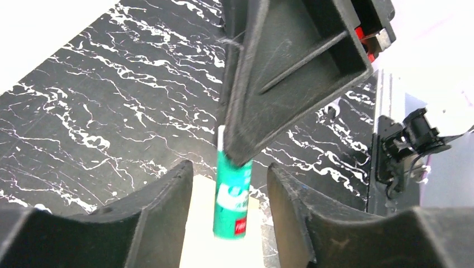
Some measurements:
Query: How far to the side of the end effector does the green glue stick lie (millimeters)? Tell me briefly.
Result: 2 mm right, more or less.
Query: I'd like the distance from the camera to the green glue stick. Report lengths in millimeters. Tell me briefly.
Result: I'd say 123 mm.
